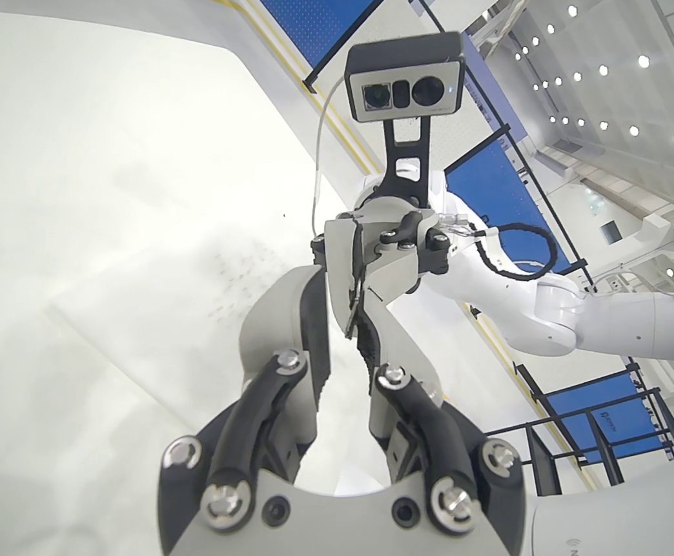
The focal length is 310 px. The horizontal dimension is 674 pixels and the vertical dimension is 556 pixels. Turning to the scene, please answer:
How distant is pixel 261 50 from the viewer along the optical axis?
2478 millimetres

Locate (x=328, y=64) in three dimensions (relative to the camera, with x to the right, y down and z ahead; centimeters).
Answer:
(-7.1, -187.8, 277.9)

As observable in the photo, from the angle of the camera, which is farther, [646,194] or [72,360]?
[646,194]

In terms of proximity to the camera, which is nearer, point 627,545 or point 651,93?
point 627,545

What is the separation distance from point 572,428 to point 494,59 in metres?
6.515

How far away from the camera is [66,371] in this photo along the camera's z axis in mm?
204

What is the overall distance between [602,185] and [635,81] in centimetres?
169.8

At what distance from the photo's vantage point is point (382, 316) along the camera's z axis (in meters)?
0.110

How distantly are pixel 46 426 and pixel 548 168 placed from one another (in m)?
7.542

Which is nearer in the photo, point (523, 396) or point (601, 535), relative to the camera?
point (601, 535)

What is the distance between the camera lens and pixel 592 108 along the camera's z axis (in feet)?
18.248

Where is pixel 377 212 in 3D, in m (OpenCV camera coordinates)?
(0.028, -0.045, 0.214)

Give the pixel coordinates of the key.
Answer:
(354, 308)

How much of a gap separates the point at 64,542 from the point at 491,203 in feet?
10.811

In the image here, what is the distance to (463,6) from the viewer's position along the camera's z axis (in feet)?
15.829

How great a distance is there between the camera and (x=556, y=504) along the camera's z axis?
31.0 cm

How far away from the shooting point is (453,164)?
283.6cm

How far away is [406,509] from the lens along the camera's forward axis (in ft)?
0.187
